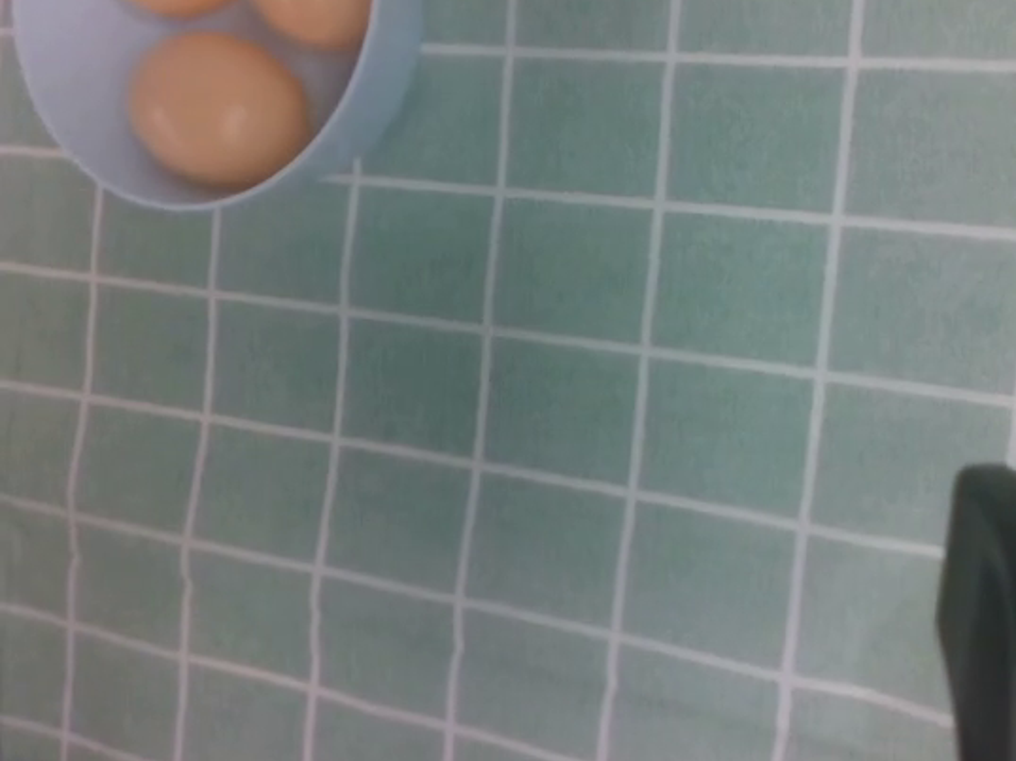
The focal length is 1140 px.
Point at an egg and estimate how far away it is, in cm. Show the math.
Pixel: (220, 110)
Endpoints: (162, 164), (271, 54)
Apparent size = sqrt((271 - 162)^2 + (164 - 54)^2) = 155 px
Real size ≈ 4.4 cm
Distance = focal length * real size / apparent size = 1140 * 4.4 / 155 = 32.4 cm
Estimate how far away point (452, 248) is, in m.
0.33
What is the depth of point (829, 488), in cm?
29.6
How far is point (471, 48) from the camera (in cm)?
32.9
